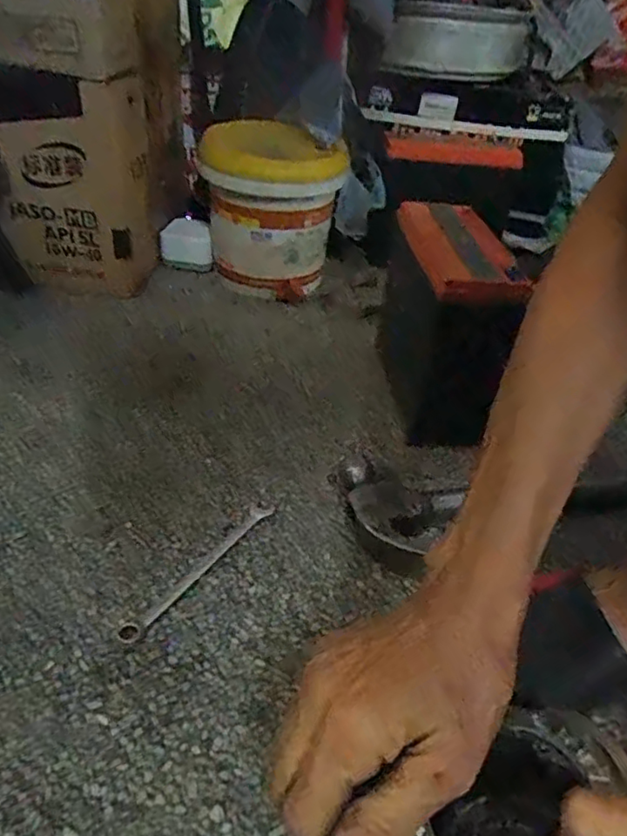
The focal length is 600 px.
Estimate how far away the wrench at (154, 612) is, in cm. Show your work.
Edges: (121, 642), (272, 507)
Physical size across the view ≈ 14.7 cm
Size in pixels = √((272 − 121)² + (642 − 507)²) = 203 px
Depth = focal length × physical size ÷ size in pixels = 600 × 14.7 ÷ 203 = 43.4 cm
